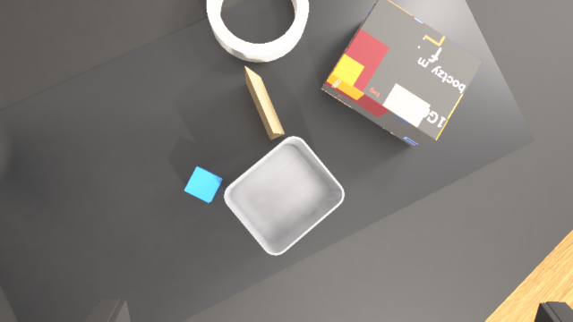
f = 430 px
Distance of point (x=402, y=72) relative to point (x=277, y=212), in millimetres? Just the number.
178
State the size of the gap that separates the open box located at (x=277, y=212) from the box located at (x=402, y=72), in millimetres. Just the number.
64
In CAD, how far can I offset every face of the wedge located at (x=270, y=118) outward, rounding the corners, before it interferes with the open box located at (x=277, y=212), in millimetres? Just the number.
9
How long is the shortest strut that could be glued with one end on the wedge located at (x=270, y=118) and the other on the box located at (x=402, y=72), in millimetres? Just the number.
52
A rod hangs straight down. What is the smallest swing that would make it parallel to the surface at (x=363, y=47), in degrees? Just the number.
90
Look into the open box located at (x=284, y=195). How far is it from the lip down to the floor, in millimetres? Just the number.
66
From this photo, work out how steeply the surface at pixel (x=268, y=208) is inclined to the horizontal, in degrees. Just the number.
0
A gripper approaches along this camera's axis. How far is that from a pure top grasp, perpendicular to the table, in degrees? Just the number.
5
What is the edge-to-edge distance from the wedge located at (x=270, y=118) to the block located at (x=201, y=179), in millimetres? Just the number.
61
